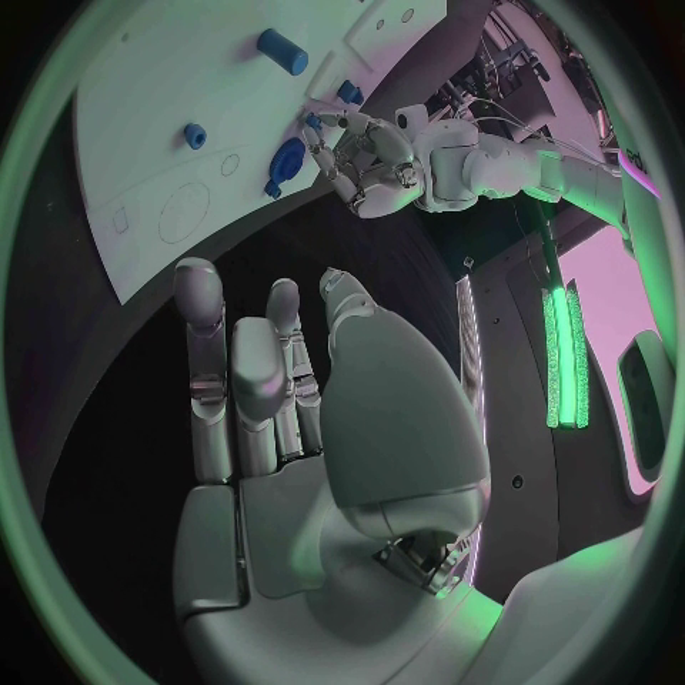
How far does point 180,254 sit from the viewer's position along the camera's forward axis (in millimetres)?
182

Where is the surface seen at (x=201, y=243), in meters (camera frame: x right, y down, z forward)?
(-0.192, -0.112, 0.218)

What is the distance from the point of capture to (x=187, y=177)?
11.8 centimetres

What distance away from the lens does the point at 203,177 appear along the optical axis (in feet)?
0.443

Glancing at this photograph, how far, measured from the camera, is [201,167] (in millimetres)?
124

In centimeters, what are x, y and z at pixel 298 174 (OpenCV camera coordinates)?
(-7.3, -25.2, 30.6)

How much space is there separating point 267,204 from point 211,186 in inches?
6.53

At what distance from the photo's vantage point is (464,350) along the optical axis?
224.2cm

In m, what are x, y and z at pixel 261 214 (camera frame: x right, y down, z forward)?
(-0.142, -0.191, 0.313)

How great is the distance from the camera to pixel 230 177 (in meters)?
0.168

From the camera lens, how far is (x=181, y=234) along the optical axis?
0.163 metres

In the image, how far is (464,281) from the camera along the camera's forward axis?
103.24 inches

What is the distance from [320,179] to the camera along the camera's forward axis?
40.9 cm
